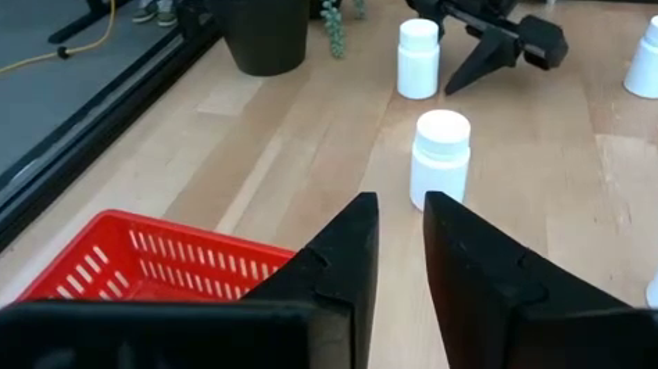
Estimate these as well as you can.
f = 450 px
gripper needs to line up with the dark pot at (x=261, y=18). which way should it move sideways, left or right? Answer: Left
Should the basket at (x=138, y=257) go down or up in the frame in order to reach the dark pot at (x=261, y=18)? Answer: Up
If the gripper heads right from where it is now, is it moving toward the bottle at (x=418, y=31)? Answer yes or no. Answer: Yes
